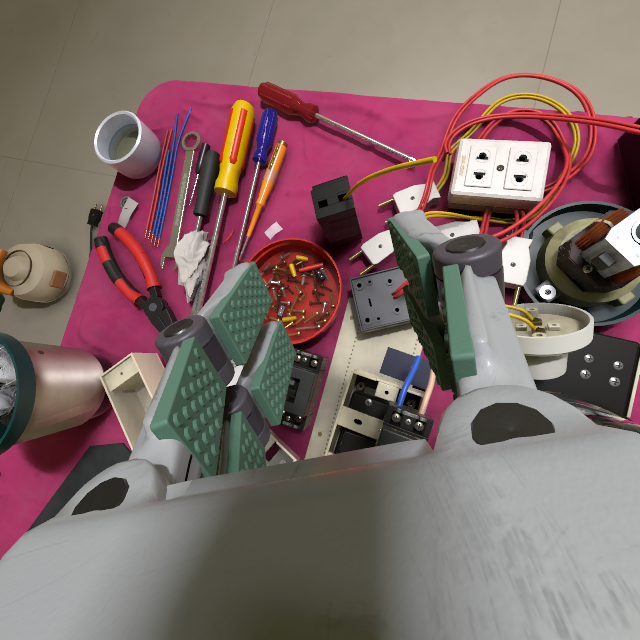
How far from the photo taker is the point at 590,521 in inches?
1.01

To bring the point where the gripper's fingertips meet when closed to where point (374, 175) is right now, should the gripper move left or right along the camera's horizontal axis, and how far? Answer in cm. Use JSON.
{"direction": "right", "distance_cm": 2.9}

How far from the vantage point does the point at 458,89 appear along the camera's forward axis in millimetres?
637

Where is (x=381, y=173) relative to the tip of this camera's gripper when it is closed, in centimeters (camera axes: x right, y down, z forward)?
(3.2, -8.8, 7.4)

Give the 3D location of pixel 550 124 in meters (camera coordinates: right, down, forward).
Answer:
(0.215, -0.183, 0.303)

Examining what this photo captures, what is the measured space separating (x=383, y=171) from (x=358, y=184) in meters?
0.034

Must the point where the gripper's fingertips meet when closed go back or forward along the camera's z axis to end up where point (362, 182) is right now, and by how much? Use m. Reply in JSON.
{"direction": "forward", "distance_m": 0.097}

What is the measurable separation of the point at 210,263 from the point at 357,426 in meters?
0.228

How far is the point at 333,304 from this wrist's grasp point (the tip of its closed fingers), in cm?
19.6

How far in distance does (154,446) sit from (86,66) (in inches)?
48.28

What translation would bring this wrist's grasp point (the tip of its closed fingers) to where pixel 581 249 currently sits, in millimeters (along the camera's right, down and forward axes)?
(186, -49, 110)

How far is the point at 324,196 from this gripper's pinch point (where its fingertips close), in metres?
0.175

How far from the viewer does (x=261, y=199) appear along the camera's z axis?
35.3cm

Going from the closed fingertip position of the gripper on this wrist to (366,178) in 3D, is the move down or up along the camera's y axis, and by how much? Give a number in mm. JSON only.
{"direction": "up", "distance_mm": 92}

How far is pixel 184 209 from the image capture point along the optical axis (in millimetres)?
383

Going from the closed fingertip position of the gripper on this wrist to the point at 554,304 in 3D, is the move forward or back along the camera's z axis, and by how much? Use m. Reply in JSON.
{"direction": "forward", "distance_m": 0.124}

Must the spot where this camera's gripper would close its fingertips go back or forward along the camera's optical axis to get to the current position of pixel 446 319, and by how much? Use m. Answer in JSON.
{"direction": "back", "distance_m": 0.066}

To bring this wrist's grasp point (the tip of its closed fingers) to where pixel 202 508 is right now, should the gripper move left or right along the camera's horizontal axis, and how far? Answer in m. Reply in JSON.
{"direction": "left", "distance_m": 0.020}

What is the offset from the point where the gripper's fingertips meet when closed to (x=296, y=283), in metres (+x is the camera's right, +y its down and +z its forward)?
(-0.031, -0.035, 0.212)

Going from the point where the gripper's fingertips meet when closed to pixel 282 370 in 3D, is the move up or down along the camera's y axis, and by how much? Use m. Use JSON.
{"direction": "down", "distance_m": 0.025}
